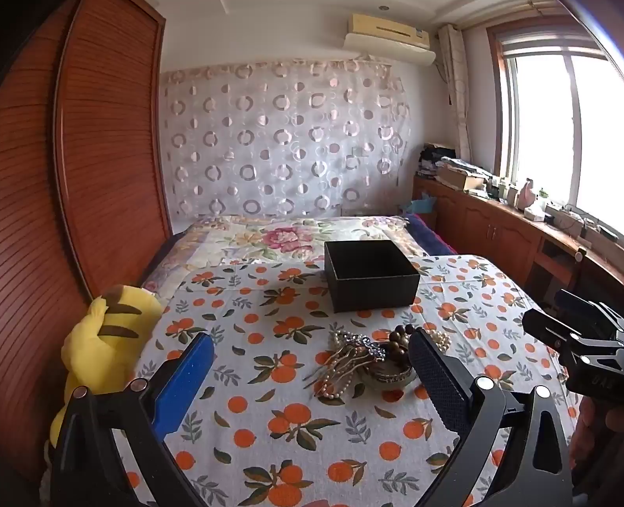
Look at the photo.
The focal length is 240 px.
- sensor-to-spot at (246, 65) distance (feet): 5.2
- sensor-to-spot at (304, 227) distance (feet): 4.6
- sensor-to-spot at (261, 346) distance (feet): 0.9
